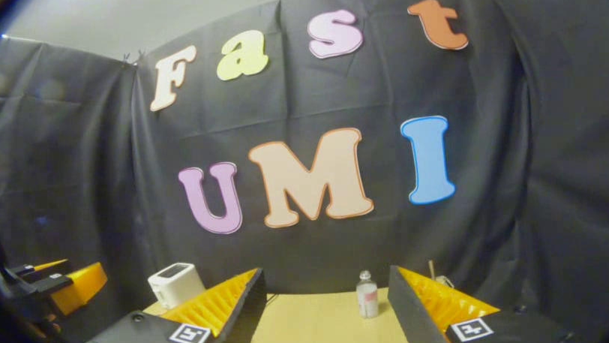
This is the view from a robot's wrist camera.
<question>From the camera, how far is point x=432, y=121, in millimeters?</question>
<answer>Around 674 millimeters.</answer>
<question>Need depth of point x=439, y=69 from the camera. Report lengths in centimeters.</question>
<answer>Around 65.4 centimeters.</answer>
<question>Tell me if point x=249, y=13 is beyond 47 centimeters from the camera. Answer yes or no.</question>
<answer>Yes.</answer>
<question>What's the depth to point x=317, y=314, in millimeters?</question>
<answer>Around 661 millimeters.</answer>
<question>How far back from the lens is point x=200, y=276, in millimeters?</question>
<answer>Around 891 millimeters.</answer>
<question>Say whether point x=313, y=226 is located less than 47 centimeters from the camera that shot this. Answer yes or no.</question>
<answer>No.</answer>
